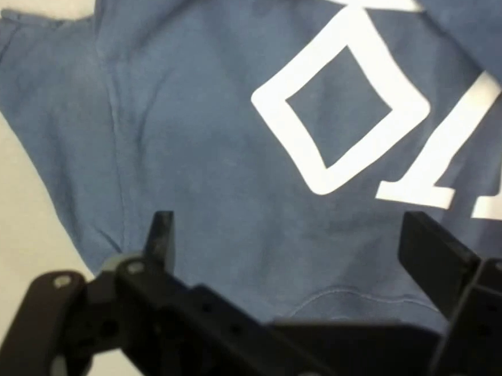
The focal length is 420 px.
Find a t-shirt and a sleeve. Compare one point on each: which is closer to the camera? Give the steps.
T-shirt: at (267, 99), depth ≈ 24.1 cm
Sleeve: at (38, 71), depth ≈ 28.2 cm
Comparison: 24.1 < 28.2
Answer: t-shirt
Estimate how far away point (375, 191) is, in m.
0.24
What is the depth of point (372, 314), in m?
0.27
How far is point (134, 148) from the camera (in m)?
0.29
